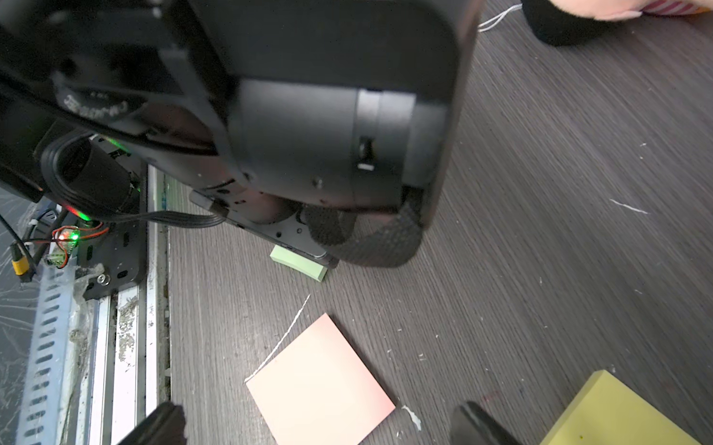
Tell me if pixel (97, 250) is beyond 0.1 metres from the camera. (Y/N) Y
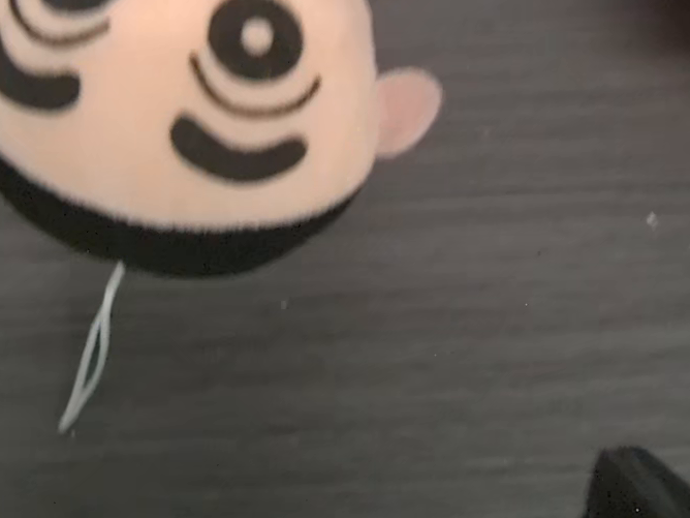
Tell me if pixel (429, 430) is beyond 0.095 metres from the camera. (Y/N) Y
